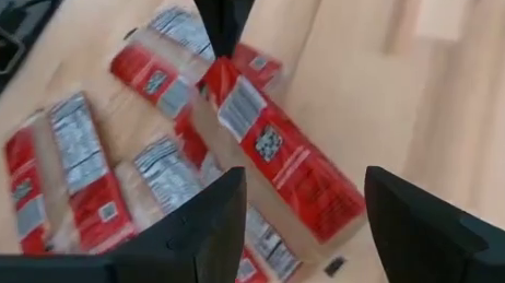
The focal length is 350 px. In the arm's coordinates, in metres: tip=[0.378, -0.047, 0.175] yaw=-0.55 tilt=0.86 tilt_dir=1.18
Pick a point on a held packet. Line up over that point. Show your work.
Held packet: at (279, 156)
Going straight down, the gripper lands at: (335, 253)
Error right in the picture: about -0.028 m
Error up in the picture: about 0.049 m
Picture right, in the arm's axes = (cos(yaw), sin(yaw)) = (cos(-0.55), sin(-0.55)) = (0.853, -0.523)
Picture up, in the arm's axes = (-sin(yaw), cos(yaw)) = (0.523, 0.853)
Move = error right * picture right + error up * picture up = -0.028 * (0.853, -0.523) + 0.049 * (0.523, 0.853) = (0.002, 0.056) m
Goal = tip + move = (0.378, -0.047) + (0.002, 0.056) = (0.380, 0.009) m
Length of the move = sqrt(0.002^2 + 0.056^2) = 0.056 m
Lined up to begin with (within 0.02 m)? 0.056 >= 0.02, so no
